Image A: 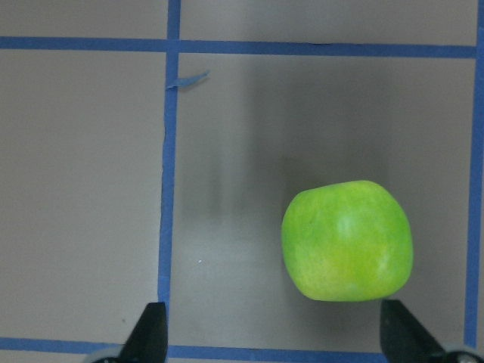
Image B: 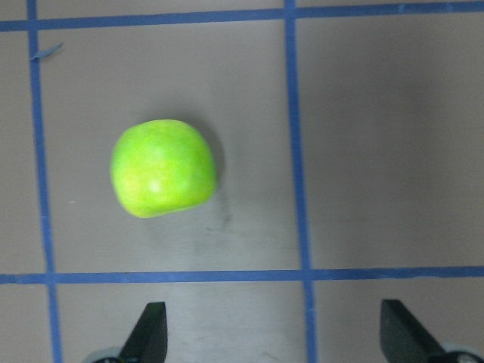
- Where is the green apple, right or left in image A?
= right
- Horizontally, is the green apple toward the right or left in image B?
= left
